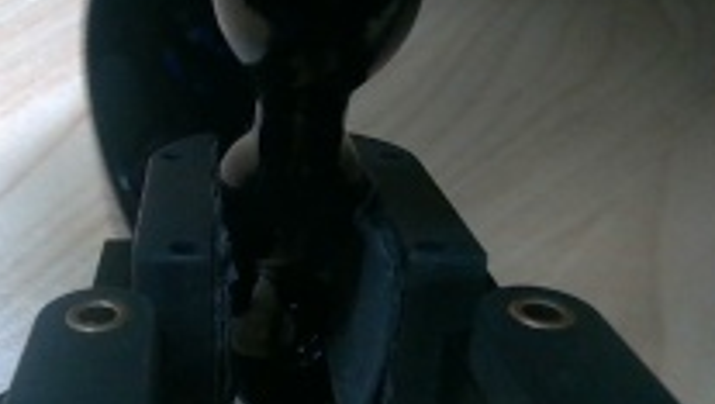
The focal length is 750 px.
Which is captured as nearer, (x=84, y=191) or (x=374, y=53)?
(x=374, y=53)

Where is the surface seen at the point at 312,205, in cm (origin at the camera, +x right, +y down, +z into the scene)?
(-0.6, 0.0, 9.1)

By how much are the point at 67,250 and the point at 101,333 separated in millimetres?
66

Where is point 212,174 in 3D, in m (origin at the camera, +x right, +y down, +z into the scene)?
(-0.019, -0.004, 0.096)

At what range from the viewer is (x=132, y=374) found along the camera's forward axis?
65mm

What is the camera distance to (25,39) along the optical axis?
157 mm

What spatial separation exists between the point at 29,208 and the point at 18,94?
0.030 metres

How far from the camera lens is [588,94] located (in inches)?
6.60

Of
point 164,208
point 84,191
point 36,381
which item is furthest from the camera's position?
point 84,191

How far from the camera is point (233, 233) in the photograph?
9.4 centimetres

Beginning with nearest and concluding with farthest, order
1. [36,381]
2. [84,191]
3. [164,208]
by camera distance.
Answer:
1. [36,381]
2. [164,208]
3. [84,191]

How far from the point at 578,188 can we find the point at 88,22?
0.101 m

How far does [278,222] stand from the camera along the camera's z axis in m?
0.091

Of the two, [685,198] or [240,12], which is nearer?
[240,12]

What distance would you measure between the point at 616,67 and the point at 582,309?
0.105m

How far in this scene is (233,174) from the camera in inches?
3.75

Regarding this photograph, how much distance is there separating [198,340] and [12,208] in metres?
0.071

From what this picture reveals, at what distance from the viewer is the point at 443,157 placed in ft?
0.502

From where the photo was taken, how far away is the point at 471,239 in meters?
0.086

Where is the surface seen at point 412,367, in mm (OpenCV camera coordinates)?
(6, 18, 85)

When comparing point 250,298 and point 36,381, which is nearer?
point 36,381

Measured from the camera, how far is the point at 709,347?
13.6 centimetres

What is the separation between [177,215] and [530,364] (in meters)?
0.042
